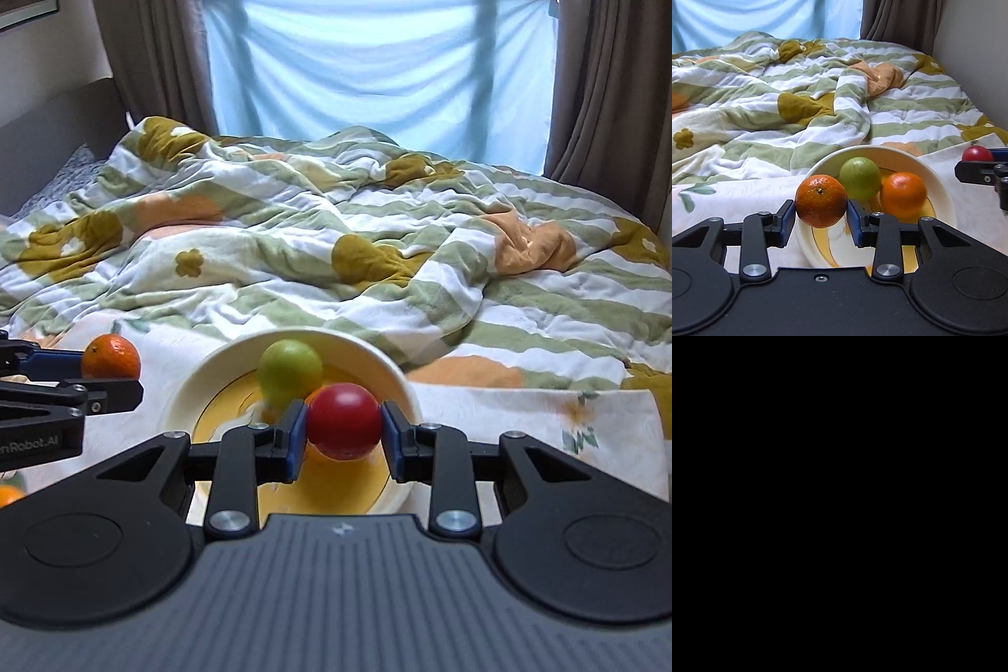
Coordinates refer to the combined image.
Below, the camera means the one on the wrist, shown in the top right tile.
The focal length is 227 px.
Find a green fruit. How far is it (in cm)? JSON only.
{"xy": [860, 178], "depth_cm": 24.8}
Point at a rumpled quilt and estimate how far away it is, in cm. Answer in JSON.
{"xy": [748, 99], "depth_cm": 65.3}
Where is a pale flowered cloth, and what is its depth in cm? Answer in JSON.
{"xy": [748, 193], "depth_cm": 28.6}
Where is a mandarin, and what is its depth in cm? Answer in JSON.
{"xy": [820, 201], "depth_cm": 13.0}
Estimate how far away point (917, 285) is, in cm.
5.2
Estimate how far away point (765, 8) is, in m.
1.079
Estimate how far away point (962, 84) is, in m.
0.951
